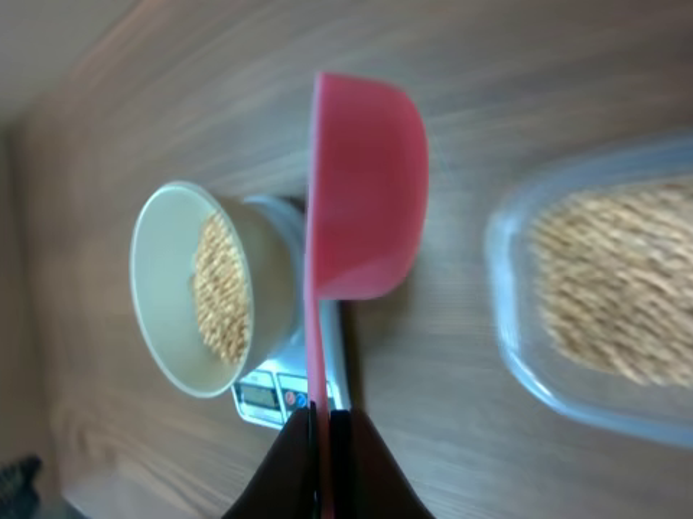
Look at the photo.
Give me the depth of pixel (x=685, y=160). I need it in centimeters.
I'd say 21.1 centimeters.

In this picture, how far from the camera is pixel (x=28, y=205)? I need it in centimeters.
About 89.0 centimeters.

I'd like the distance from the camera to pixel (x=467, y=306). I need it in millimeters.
It's roughly 322 millimeters from the lens.

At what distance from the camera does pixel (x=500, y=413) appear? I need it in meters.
Roughly 0.315 meters.

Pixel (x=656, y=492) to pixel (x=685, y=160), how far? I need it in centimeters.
About 18.2 centimeters.

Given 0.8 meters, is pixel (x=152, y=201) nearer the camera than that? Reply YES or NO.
YES

